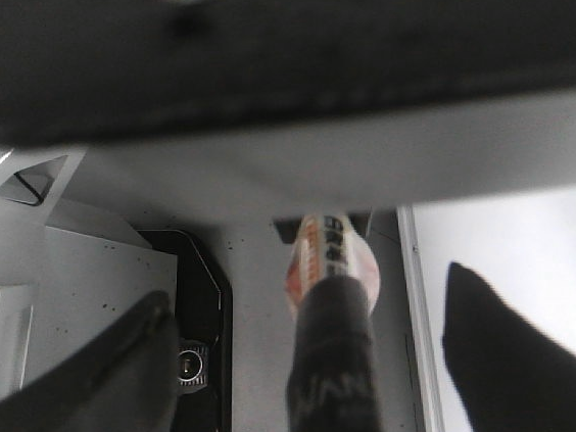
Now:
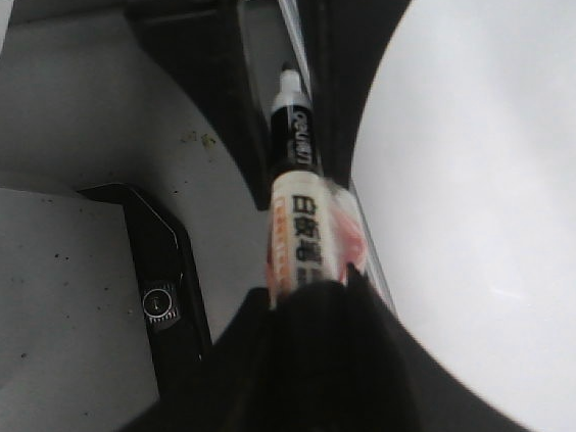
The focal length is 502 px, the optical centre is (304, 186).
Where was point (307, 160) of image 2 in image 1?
moved
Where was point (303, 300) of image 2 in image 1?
on the gripper
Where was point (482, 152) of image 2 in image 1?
out of view
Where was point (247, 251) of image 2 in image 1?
[287, 326]
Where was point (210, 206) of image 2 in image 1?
[261, 271]
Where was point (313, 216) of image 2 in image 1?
moved
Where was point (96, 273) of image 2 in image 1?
hidden
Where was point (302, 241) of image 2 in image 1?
moved
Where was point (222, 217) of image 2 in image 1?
[269, 284]
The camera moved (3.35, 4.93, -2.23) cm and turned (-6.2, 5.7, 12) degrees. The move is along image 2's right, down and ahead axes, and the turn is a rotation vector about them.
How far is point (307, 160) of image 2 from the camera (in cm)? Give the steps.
Same point in image 1: it moved, so can't triangulate
Depth by eye: about 14.6 cm
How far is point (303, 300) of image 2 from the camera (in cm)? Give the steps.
Same point in image 1: it moves with the camera, so can't triangulate
Depth by eye: about 10.4 cm
